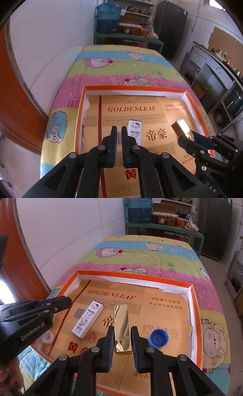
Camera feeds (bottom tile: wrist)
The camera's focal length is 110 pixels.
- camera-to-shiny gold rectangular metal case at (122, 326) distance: 11 centimetres
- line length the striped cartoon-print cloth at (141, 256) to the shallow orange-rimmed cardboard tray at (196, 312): 27 centimetres
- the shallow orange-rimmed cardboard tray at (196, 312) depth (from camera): 16 centimetres
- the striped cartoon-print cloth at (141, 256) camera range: 36 centimetres
